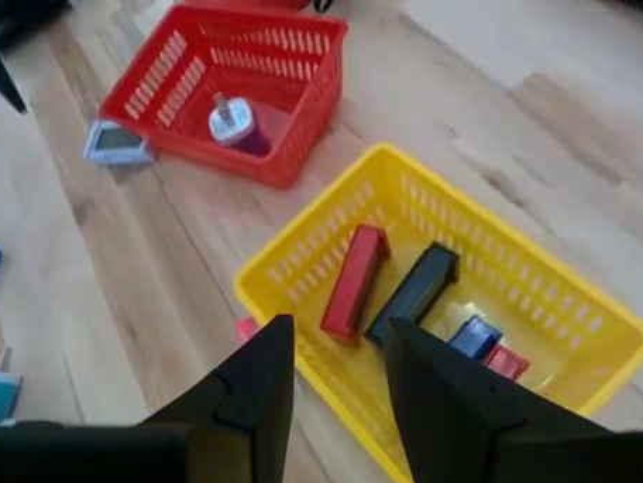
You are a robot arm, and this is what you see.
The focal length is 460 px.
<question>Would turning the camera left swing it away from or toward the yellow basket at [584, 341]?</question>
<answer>Away from.</answer>
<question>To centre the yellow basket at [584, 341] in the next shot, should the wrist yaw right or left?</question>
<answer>Right.</answer>
